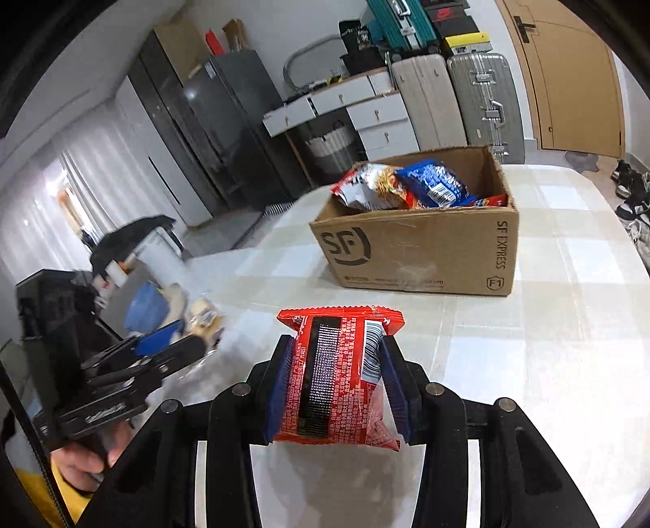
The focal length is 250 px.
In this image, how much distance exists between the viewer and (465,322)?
9.46 inches

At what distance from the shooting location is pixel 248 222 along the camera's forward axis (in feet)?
7.79

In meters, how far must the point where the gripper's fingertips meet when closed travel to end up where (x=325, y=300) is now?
0.23

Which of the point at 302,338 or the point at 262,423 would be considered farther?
the point at 302,338

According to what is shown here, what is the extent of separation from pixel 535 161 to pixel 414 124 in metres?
0.99

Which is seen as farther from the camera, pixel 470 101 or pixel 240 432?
pixel 470 101

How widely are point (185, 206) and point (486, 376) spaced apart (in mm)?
3889

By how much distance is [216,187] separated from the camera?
2.57 m

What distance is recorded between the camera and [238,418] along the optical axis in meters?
0.06

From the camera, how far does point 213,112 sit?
5.622 feet

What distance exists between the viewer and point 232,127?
180.6 cm

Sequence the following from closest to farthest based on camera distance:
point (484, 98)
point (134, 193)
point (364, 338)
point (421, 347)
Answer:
point (364, 338), point (421, 347), point (484, 98), point (134, 193)

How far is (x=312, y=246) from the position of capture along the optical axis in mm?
490

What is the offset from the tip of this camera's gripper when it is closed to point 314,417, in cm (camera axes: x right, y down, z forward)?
(-1.1, 2.4, -3.1)

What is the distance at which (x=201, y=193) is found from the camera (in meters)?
2.76

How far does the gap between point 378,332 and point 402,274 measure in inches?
6.36

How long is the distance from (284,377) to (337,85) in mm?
1781

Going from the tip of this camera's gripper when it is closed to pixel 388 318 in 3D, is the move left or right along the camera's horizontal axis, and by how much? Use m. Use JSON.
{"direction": "right", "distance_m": 0.026}

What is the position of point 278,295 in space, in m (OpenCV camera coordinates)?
(-0.099, 0.024, 0.415)

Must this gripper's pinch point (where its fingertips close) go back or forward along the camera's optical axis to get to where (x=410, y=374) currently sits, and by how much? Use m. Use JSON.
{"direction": "back", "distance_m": 0.045}

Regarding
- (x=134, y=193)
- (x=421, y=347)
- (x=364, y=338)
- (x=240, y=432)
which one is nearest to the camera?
(x=240, y=432)

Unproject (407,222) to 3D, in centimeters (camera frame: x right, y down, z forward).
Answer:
(6.5, -5.3, 21.7)

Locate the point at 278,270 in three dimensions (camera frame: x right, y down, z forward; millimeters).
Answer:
(-112, -21, 474)

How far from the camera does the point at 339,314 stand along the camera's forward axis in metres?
0.13

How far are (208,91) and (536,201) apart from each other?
8.196ft

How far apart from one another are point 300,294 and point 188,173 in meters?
3.14

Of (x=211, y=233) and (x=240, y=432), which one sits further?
(x=211, y=233)
